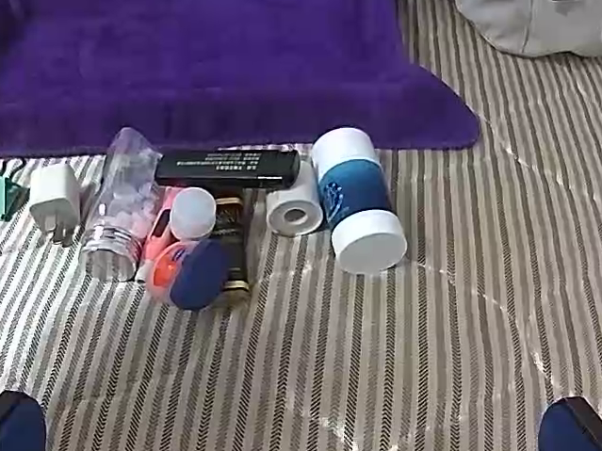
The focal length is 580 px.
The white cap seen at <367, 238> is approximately 3.5 cm in width.
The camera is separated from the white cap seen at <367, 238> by 27.5 cm.
